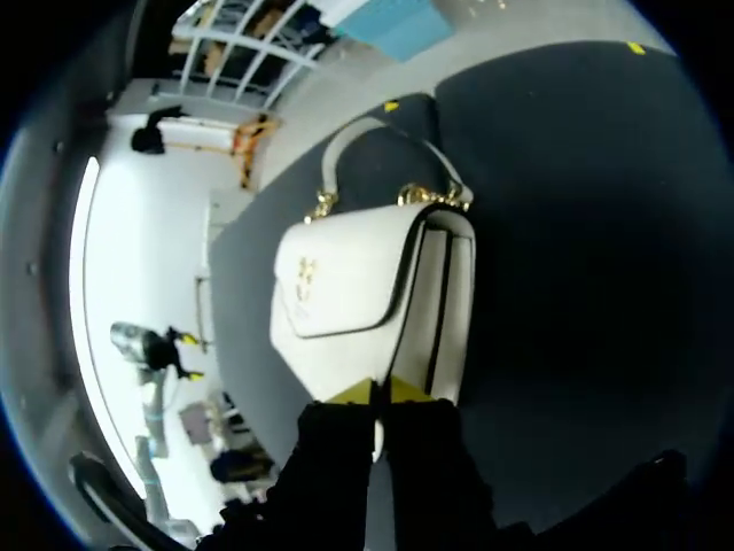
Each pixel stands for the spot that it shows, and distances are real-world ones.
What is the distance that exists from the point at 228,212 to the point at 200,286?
2.981 ft

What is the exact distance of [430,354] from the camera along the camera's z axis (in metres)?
0.139

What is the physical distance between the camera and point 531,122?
11.4 centimetres

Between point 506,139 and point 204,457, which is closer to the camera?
point 506,139

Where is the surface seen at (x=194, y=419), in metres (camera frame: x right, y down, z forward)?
(-2.341, 1.725, 2.118)

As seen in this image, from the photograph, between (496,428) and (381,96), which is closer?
(496,428)

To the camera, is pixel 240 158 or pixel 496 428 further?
pixel 240 158

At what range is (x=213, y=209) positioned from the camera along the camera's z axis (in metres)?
2.246

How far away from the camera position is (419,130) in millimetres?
179

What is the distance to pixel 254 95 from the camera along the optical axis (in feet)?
7.921

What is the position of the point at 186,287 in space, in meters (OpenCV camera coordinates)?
(-2.142, 0.025, 2.137)

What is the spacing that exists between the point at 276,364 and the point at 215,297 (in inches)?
28.22

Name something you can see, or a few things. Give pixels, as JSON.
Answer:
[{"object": "white bag", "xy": [357, 293]}]

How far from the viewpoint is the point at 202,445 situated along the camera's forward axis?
7.001ft

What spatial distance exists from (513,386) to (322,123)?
212.2 cm

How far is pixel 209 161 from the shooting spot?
7.189ft

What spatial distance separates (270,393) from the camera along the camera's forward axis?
16.76 inches

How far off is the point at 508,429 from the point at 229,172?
3.370 meters
